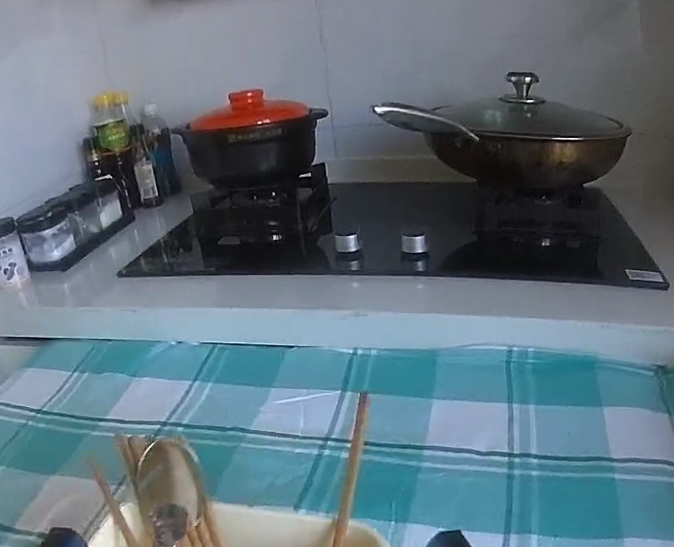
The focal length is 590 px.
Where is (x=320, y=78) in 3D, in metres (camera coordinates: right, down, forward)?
(-0.024, -0.388, 1.117)

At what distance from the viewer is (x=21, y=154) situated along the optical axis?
0.919 meters

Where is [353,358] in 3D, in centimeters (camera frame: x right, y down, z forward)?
(1.9, 9.3, 64.6)

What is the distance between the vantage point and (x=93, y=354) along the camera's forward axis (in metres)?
0.707

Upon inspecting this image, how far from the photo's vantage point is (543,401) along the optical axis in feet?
1.818

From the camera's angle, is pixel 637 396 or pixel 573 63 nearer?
pixel 637 396

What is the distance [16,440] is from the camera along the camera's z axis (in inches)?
21.88

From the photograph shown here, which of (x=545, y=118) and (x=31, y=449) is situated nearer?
(x=31, y=449)

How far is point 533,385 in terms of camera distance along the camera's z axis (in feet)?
1.895

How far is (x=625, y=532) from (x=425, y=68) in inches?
35.36

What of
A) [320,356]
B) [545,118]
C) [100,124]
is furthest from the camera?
[100,124]

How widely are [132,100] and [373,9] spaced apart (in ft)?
1.795

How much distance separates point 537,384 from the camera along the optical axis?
0.577 metres

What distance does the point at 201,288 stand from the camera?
0.745 metres

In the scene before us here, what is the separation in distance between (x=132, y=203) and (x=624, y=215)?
92.3cm

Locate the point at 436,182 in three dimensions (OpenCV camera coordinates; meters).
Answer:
(0.191, -0.177, 1.102)

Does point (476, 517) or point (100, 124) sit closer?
point (476, 517)

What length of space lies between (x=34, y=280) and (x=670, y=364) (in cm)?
90.8

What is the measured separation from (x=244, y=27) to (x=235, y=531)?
103.9 centimetres

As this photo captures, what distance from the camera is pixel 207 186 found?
1.210 meters

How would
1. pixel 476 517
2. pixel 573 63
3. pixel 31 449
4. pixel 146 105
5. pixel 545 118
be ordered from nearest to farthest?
pixel 476 517
pixel 31 449
pixel 545 118
pixel 573 63
pixel 146 105

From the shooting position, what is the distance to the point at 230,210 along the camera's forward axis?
904 mm

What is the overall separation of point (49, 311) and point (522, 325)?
61.5cm
